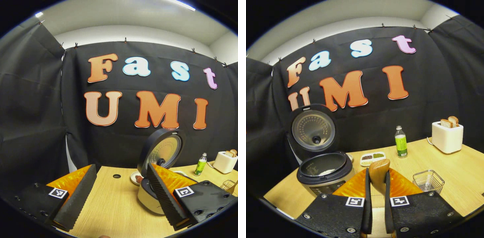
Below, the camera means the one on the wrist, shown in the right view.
Operator: What is the direct line distance between the spot at pixel 445,91 and the wooden spoon located at 379,174, in inches?
Robot: 38.7 inches.
Operator: Let me check the distance from the spot at pixel 448,149 to the spot at pixel 319,82. Use inches.
Robot: 42.1 inches.
Operator: Estimate the distance from the camera to the wooden spoon located at 379,174. Use inches.
Robot: 4.5 inches.
Operator: Tell me the distance between the spot at pixel 461,150 and the spot at pixel 466,108. Use inches.
Robot: 18.8 inches.
Operator: Estimate depth: the spot at pixel 328,46. Use inches.
Robot: 29.3 inches.
